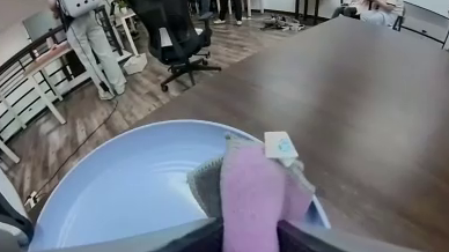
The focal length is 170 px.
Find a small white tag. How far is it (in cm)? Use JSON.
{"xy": [282, 147], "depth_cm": 11.6}
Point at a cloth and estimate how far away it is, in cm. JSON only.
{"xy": [250, 179], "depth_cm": 10.6}
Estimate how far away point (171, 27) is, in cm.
123.0
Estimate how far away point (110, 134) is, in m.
1.342
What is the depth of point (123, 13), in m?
2.424
